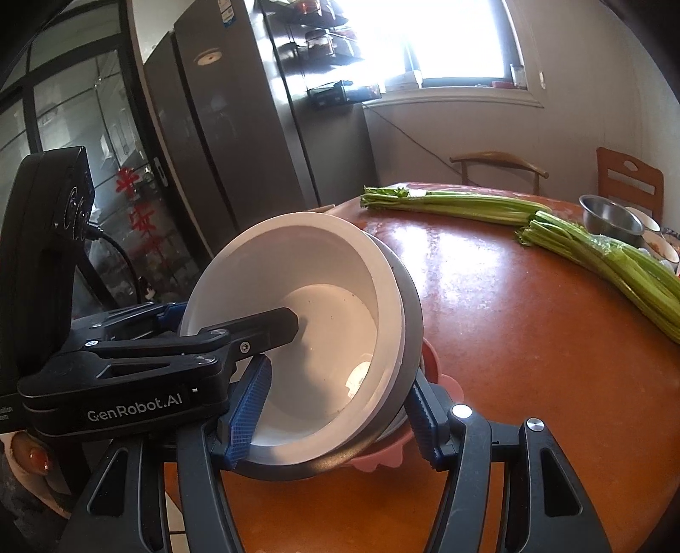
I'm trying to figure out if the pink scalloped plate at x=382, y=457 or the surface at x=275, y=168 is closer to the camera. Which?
Looks like the pink scalloped plate at x=382, y=457.
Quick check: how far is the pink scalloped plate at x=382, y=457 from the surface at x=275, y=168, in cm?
roughly 93.4 cm
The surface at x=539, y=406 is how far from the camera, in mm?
Around 173 mm.
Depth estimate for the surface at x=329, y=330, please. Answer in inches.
It's roughly 5.3 in from the lens.
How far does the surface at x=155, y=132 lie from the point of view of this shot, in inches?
Looks like 41.5 in.
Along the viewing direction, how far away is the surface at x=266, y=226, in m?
The surface at x=266, y=226 sits about 0.125 m away.
